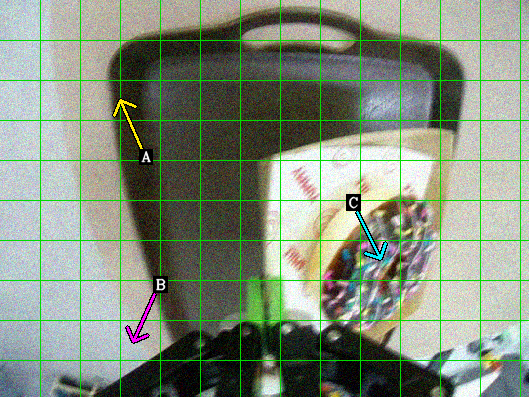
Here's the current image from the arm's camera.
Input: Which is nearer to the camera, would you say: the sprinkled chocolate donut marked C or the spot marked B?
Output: sprinkled chocolate donut marked C
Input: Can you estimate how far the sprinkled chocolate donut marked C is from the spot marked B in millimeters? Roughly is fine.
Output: 2045
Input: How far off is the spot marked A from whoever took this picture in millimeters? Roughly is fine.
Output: 202
